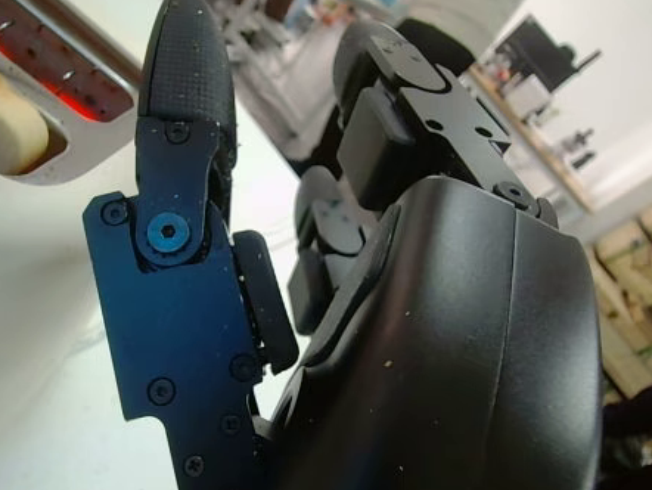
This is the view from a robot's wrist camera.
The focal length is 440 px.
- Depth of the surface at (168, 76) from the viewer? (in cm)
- About 7.9 centimeters.
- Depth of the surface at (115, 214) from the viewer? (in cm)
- About 7.1 centimeters.
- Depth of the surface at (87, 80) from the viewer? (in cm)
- About 15.1 centimeters.
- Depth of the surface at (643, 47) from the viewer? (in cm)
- About 287.7 centimeters.
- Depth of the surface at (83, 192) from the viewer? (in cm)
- About 10.2 centimeters.
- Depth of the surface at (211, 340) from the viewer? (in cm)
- About 6.9 centimeters.
